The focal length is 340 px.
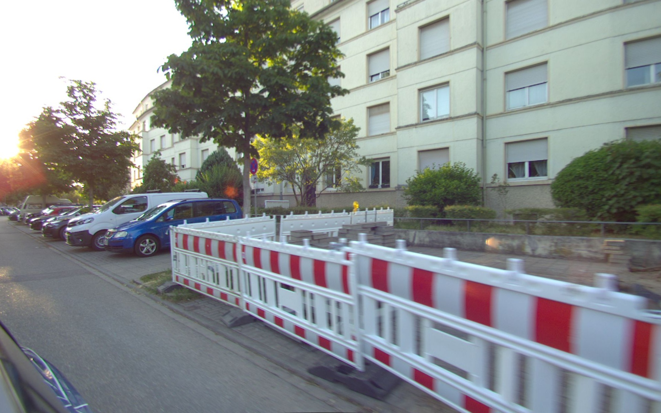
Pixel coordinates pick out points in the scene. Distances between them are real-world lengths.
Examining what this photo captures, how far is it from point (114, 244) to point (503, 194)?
1466 centimetres

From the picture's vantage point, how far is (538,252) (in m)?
7.87

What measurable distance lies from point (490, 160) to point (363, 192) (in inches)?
284

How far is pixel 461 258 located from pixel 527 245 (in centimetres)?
181

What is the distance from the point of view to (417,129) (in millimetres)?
16933

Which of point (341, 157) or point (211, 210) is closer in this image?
point (211, 210)

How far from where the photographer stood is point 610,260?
6.97 meters

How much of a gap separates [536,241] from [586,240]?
94cm

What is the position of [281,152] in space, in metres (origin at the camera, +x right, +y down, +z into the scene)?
(-1.85, -2.20, 14.61)

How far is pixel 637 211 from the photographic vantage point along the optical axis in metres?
8.16

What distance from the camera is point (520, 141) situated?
573 inches

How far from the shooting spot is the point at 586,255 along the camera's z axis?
23.9 feet

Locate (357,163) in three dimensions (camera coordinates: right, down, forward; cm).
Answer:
(192, -240, 2055)

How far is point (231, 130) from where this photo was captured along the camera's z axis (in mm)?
8731

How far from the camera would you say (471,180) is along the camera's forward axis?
1323 centimetres

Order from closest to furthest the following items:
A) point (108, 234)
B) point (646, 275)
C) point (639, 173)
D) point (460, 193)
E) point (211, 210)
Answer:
point (646, 275)
point (639, 173)
point (108, 234)
point (211, 210)
point (460, 193)

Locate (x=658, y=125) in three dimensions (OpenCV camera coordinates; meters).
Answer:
(11.37, -2.66, 11.73)

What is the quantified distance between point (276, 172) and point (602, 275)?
12.0 m

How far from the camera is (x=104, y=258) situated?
9595mm

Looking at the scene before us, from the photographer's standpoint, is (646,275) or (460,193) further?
(460,193)

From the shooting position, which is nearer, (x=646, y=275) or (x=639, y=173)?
(x=646, y=275)

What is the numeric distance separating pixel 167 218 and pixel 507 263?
909 centimetres

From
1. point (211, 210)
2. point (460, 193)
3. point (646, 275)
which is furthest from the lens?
point (460, 193)
